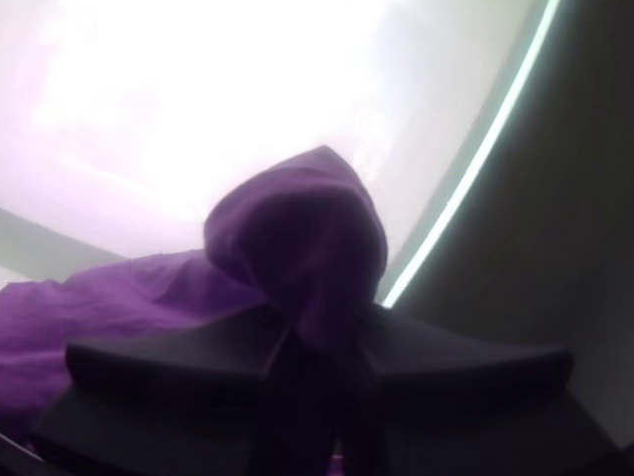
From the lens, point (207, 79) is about thirteen inches away.
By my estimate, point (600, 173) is fourteen inches from the camera.
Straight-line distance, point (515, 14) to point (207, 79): nineteen inches.
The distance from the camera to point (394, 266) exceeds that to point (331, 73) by eight inches.
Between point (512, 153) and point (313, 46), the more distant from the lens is point (512, 153).
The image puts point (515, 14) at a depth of sixteen inches.
